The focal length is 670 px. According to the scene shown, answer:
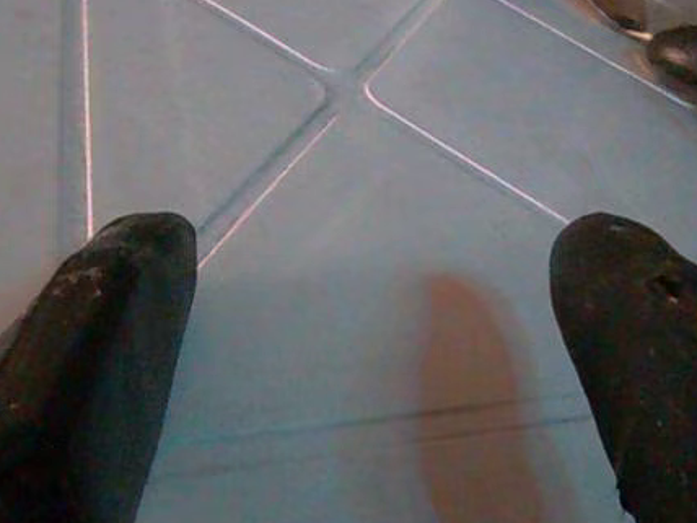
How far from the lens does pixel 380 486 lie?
98 millimetres

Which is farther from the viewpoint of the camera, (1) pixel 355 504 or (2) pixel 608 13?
(2) pixel 608 13

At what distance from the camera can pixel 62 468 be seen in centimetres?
6.1

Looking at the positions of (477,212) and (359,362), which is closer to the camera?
(359,362)

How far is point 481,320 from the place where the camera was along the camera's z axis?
127mm

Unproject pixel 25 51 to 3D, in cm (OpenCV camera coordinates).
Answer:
(-7.0, -4.6, 13.8)

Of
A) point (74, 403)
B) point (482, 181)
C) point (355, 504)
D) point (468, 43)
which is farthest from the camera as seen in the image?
point (468, 43)

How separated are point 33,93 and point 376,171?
0.246 feet

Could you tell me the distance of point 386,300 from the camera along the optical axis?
4.87 inches

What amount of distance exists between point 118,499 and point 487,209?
0.346 feet

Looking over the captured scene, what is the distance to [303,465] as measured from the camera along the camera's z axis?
0.097m

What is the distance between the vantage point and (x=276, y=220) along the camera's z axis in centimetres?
13.0

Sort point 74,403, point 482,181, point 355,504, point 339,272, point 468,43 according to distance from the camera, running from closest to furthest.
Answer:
point 74,403, point 355,504, point 339,272, point 482,181, point 468,43

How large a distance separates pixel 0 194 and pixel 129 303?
5.5 centimetres

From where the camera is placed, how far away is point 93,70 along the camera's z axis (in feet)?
0.470

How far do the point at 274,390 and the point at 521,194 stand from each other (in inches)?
3.35

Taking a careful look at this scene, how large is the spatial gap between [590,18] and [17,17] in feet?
0.680

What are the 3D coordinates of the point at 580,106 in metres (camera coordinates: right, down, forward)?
(0.073, -0.049, 0.205)

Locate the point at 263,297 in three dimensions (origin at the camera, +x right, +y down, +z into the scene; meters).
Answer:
(-0.015, 0.006, 0.115)

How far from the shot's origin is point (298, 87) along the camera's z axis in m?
0.165

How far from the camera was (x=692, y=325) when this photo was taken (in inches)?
2.68

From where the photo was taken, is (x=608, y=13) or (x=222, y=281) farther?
(x=608, y=13)

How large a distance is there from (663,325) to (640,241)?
0.85 inches
